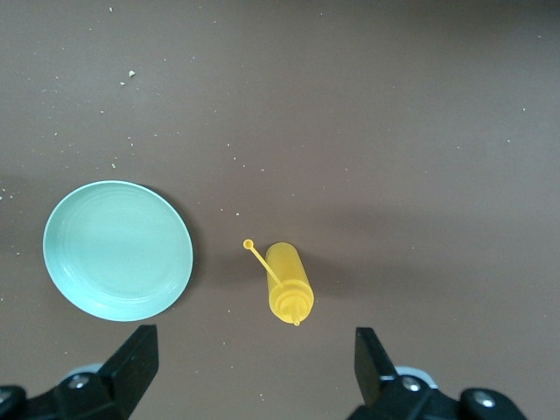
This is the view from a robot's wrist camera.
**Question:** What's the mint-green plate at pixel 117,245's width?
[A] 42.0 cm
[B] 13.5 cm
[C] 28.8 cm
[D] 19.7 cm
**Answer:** D

